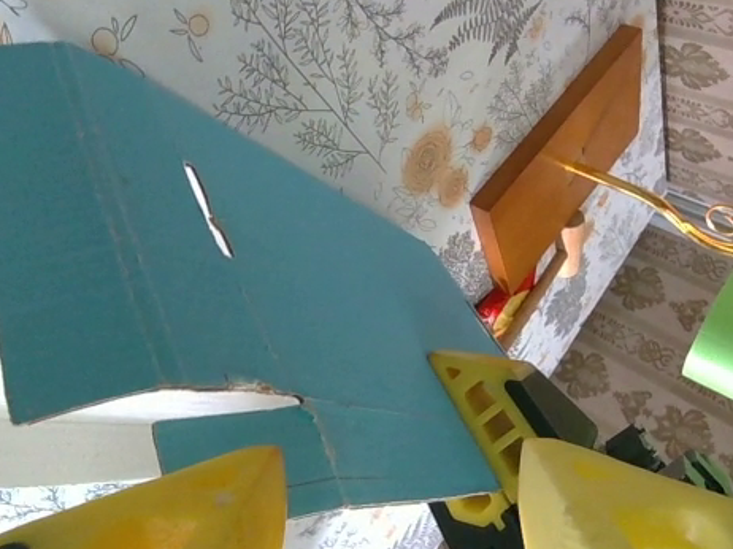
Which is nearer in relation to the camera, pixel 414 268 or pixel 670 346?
pixel 414 268

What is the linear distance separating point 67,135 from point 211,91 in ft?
0.360

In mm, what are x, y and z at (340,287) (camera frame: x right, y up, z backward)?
(-9, -4, -213)

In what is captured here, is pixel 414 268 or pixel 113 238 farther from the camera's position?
pixel 414 268

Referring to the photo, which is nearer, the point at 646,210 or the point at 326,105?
the point at 326,105

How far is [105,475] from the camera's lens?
302 millimetres

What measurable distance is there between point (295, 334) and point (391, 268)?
0.110 meters

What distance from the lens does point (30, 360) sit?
11.4 cm

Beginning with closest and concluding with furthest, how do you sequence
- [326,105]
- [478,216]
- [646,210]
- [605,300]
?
[326,105]
[478,216]
[646,210]
[605,300]

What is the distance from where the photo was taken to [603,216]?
660mm

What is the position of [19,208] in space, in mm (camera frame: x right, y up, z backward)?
(-74, 14, -134)

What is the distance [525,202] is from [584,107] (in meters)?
0.089

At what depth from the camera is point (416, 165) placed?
1.232 feet

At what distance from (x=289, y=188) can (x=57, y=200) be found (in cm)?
10.8

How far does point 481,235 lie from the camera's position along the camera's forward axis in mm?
468

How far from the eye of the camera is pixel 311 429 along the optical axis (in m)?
0.147

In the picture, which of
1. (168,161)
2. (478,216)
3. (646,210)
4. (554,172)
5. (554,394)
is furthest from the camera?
(646,210)

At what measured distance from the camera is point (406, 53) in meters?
0.324

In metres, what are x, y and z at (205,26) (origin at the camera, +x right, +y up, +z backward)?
(-0.062, 0.096, -0.237)

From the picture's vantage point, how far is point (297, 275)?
7.61 inches

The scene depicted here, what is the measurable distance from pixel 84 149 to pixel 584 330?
0.782 m

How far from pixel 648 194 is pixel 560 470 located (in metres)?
0.441

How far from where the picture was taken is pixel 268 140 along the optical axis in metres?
0.286
